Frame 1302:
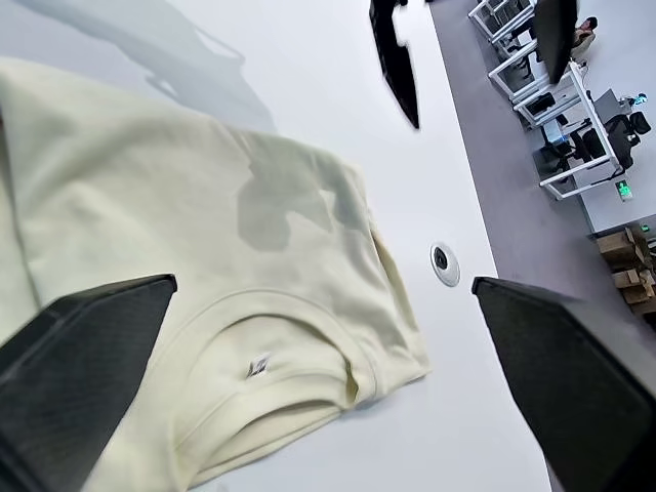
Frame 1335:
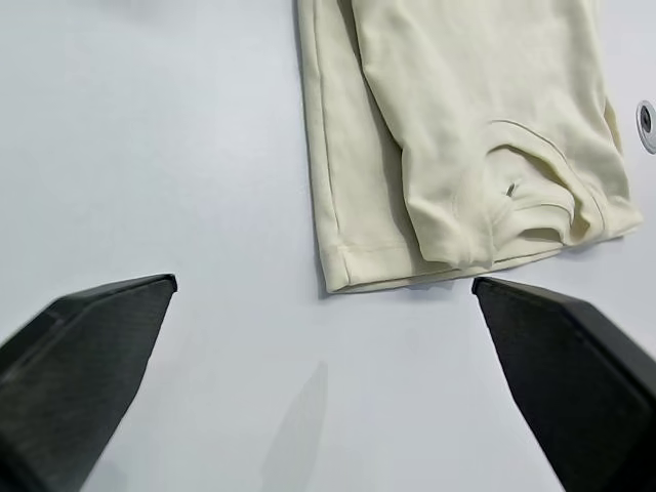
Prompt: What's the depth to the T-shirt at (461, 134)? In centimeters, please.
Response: 19 cm.

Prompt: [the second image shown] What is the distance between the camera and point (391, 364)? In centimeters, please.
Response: 17 cm.

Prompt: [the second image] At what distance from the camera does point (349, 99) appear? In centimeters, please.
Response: 17 cm.

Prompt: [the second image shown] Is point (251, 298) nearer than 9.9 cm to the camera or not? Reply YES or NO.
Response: NO.

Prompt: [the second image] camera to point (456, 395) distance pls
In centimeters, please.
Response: 19 cm.

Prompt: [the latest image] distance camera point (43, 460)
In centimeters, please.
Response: 5 cm.

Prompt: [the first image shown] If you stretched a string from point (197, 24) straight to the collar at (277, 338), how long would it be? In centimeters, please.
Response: 27 cm.

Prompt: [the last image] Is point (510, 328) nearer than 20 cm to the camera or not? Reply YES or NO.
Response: YES.

